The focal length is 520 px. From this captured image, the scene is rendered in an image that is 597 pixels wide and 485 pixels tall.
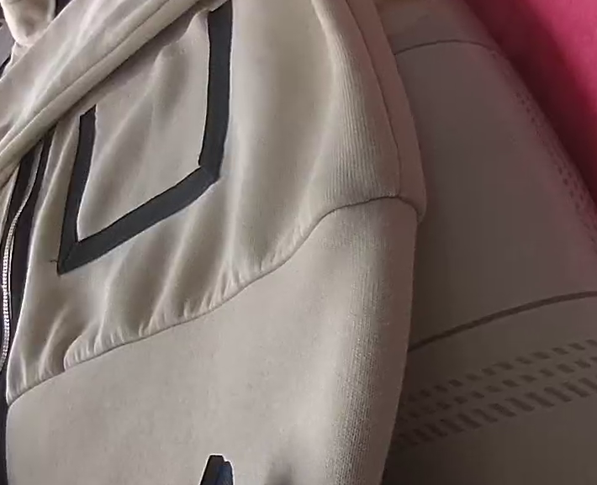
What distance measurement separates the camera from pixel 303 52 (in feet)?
0.60

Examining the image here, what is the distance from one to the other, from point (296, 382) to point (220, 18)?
19.4 centimetres

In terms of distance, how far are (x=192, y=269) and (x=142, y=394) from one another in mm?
48

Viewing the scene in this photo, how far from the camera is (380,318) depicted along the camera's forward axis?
11.0 cm

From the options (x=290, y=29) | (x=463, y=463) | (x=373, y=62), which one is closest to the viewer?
(x=463, y=463)

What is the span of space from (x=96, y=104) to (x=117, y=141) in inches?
2.23

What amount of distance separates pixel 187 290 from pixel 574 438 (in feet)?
0.43

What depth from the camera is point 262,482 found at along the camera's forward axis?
0.11 meters

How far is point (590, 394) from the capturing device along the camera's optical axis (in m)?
0.10

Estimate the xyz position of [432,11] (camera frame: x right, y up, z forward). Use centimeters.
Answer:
(4.8, 8.6, 17.1)

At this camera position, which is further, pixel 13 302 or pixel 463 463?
pixel 13 302

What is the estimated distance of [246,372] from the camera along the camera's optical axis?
5.47 inches

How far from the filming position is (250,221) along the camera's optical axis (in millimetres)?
162

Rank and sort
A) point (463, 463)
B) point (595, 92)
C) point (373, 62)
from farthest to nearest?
point (373, 62), point (595, 92), point (463, 463)

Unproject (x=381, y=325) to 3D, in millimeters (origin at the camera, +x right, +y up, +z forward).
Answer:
(18, -18, 109)

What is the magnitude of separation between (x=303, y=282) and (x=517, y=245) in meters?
0.06

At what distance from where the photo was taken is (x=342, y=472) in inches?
3.73

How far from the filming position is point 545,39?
14.5 centimetres

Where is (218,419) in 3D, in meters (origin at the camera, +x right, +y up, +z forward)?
(-0.023, -0.050, 0.140)

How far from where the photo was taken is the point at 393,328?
10.9 centimetres

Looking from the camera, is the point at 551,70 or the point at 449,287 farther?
the point at 551,70

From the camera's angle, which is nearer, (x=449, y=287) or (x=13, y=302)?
(x=449, y=287)

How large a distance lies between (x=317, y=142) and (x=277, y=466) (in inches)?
3.68
